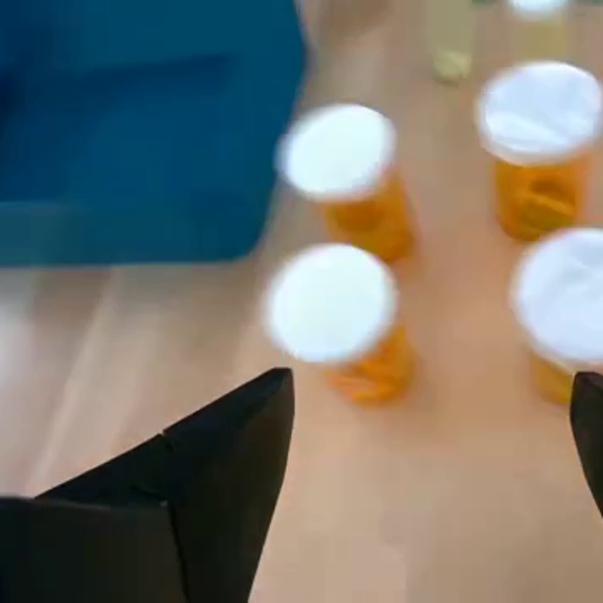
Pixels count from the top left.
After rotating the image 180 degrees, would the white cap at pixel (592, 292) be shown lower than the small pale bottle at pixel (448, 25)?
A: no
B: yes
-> A
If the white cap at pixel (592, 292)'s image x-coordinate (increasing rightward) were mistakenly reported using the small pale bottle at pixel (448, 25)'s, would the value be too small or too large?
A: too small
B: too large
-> A
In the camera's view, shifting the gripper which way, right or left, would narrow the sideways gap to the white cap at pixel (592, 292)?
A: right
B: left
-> A
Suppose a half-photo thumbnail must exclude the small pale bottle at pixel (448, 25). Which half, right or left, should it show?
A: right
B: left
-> B
